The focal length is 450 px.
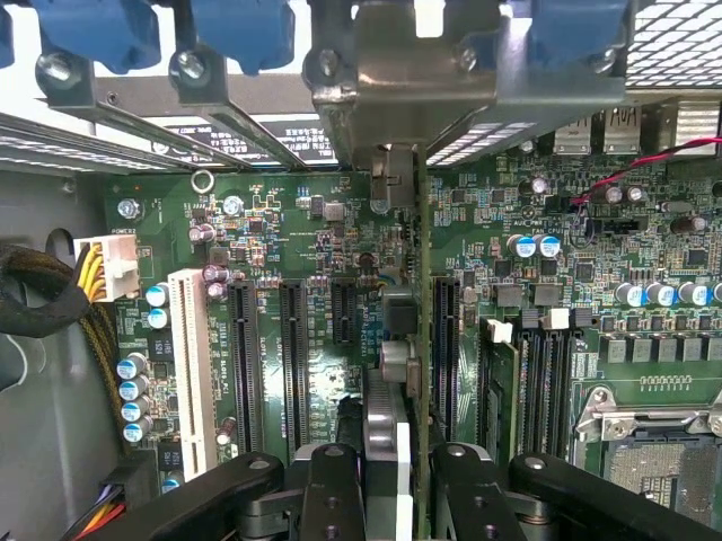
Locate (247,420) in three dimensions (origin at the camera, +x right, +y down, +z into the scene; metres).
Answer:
(-0.047, 0.061, 0.185)

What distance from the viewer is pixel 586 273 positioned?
7.04 inches

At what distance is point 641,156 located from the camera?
0.533 feet

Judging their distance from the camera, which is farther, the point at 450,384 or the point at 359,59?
the point at 450,384

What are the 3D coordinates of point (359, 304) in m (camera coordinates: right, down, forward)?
(0.000, 0.012, 0.181)

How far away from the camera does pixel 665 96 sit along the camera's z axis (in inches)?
5.51

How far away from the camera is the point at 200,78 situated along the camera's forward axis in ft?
0.217

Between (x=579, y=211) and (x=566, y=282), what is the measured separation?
0.032 metres

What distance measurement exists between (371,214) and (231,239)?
0.057m

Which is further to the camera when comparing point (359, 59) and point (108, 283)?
point (108, 283)

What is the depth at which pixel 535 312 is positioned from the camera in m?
0.166

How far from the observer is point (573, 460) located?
0.190 m

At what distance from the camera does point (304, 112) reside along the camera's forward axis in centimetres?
17.3

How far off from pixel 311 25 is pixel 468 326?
0.141m

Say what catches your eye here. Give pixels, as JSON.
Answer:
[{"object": "gpu", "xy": [397, 361]}]

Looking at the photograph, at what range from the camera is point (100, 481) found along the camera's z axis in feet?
0.580

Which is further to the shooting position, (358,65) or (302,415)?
(302,415)

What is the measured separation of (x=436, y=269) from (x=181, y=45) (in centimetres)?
13.3
